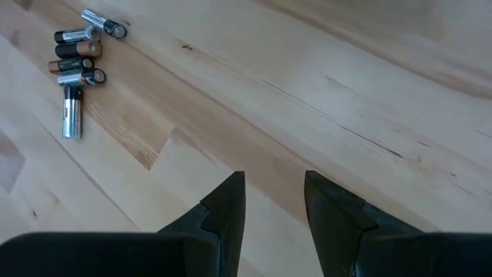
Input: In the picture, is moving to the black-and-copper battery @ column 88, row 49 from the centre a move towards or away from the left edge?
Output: towards
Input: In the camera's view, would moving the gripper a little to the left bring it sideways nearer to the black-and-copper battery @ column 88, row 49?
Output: yes
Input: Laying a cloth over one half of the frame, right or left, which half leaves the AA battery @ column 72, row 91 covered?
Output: left
